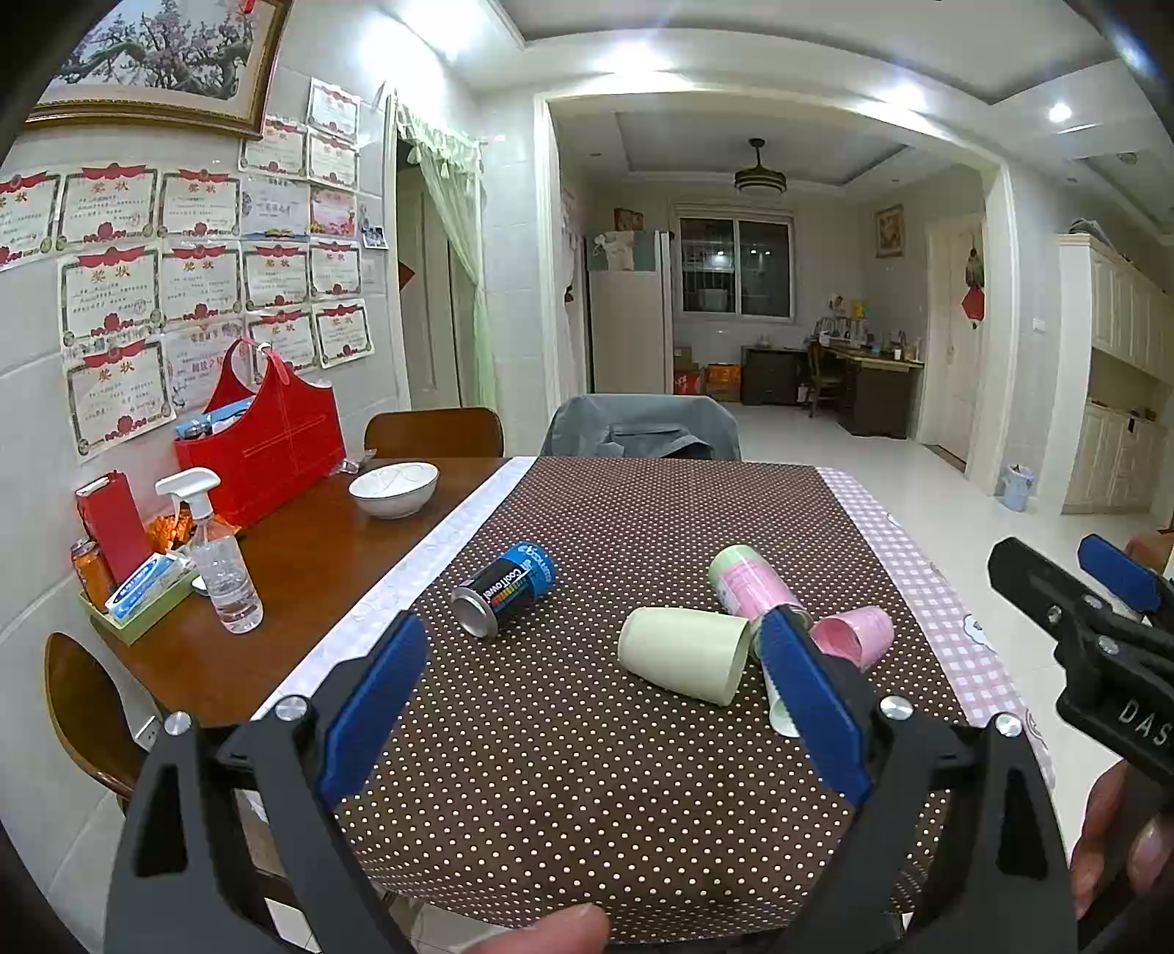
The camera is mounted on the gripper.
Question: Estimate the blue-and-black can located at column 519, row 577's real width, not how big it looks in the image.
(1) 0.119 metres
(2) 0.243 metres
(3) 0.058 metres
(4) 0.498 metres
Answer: 3

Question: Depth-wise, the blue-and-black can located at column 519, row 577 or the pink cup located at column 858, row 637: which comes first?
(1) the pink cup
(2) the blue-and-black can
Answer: 1

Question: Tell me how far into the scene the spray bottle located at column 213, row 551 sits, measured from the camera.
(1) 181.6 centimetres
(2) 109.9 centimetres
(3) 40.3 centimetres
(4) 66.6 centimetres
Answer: 3

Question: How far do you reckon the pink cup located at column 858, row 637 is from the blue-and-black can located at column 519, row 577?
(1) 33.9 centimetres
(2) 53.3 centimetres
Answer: 1

